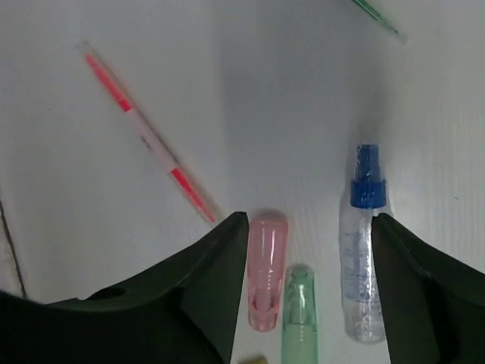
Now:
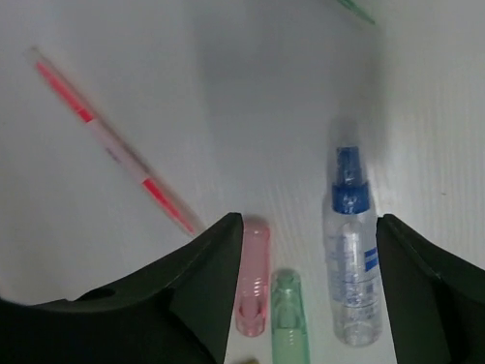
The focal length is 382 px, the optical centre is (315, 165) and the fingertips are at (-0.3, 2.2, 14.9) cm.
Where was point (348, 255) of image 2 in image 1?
[362, 252]
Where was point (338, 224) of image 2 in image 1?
[355, 220]
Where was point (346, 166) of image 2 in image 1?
[365, 163]
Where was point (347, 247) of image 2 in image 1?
[362, 243]
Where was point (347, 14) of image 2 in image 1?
[372, 23]
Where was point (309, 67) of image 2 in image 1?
[334, 69]
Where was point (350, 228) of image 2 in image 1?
[366, 225]
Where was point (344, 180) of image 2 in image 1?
[363, 176]
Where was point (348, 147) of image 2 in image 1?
[368, 145]
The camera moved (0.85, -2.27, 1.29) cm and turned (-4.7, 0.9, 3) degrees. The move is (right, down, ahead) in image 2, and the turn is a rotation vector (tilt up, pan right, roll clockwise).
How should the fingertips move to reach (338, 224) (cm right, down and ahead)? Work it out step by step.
In image 1: (355, 220)
Lens distortion: small
With the camera's turn undone = (355, 220) rotated by (4.7, -0.9, -3) degrees = (351, 186)
Shift in y = 186 − 224 = -38 px
Pixels from centre = 186 − 165 = 21 px
Depth = (focal length × move down − pixels from centre × move ahead) / shift = (382 × (-2.27) − 21 × 1.29) / (-38) = (-867.14 − 27.09) / (-38) = -894.23 / (-38) = 23.5 cm
Right of the camera = (x − centre x) × depth / focal length = (338 − 315) × 23.5 / 382 = 1.4 cm
Down from the camera = (y − centre y) × depth / focal length = (224 − 165) × 23.5 / 382 = 3.6 cm
From the fingertips = (right, down, depth) − fingertips = (1.4, 3.6, 23.5) − (-0.3, 2.2, 14.9) = (1.7, 1.4, 8.6) cm
Between the fingers? no
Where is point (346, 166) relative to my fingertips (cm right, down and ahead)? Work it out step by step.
In image 1: (365, 163)
Lens distortion: small
With the camera's turn undone = (365, 163) rotated by (4.7, -0.9, -3) degrees = (358, 129)
Shift in y = 129 − 166 = -37 px
Pixels from centre = 129 − 165 = -36 px
Depth = (focal length × move down − pixels from centre × move ahead) / shift = (382 × (-2.27) − (-36) × 1.29) / (-37) = (-867.14 − (-46.44)) / (-37) = -820.7 / (-37) = 22.2 cm
Right of the camera = (x − centre x) × depth / focal length = (346 − 315) × 22.2 / 382 = 1.8 cm
Down from the camera = (y − centre y) × depth / focal length = (166 − 165) × 22.2 / 382 = 0.1 cm
From the fingertips = (right, down, depth) − fingertips = (1.8, 0.1, 22.2) − (-0.3, 2.2, 14.9) = (2.1, -2.1, 7.3) cm
Between the fingers? no
